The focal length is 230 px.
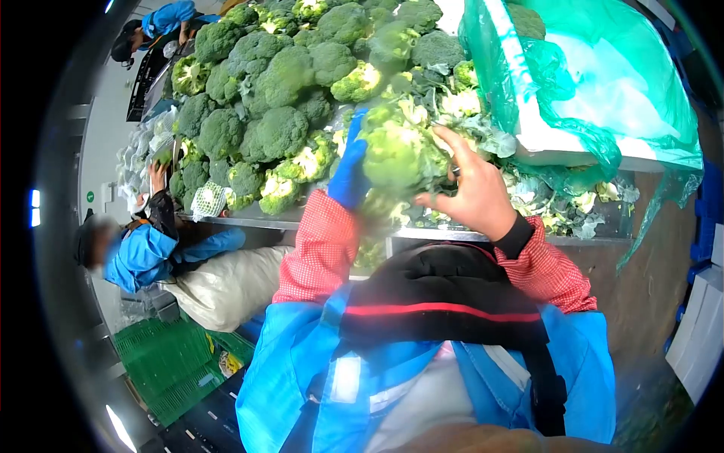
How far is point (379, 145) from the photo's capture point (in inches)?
11.11

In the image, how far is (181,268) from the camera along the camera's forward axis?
32.23 inches

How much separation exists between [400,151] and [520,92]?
18.5 cm

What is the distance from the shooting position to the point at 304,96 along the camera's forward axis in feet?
1.43

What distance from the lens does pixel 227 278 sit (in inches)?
38.22

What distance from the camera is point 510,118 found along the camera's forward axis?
0.27m

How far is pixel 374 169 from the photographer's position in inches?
11.83

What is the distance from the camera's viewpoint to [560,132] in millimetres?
221

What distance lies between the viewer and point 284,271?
1.161 ft

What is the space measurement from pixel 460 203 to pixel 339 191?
0.578ft

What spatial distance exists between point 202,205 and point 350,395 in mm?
789

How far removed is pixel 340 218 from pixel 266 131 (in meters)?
0.27

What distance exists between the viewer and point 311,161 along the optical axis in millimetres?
496

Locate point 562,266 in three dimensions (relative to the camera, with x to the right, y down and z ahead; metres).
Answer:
(0.221, 0.052, 0.228)

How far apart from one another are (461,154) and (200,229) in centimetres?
115.1

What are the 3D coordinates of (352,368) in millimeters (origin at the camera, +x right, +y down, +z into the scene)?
(-29, 122, 169)

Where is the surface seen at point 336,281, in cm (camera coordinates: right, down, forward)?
(-8.4, 9.3, 36.8)

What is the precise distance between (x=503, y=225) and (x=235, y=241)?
4.125 ft
